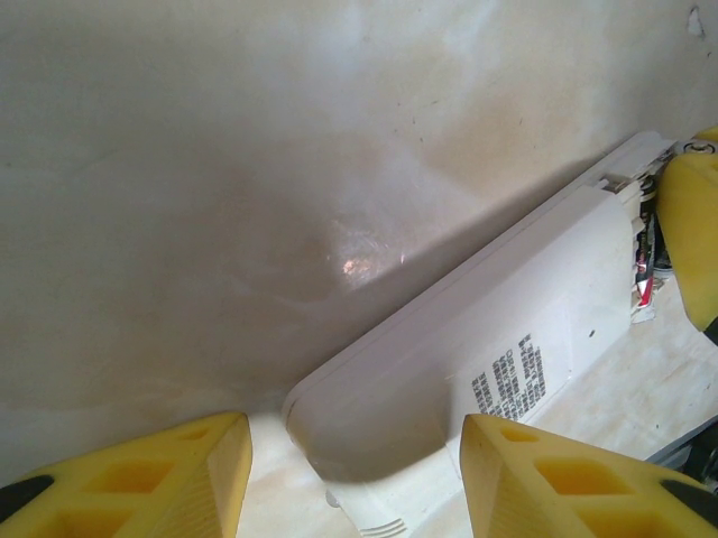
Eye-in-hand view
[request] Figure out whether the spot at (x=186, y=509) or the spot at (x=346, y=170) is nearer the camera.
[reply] spot at (x=186, y=509)
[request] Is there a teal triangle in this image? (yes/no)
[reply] No.
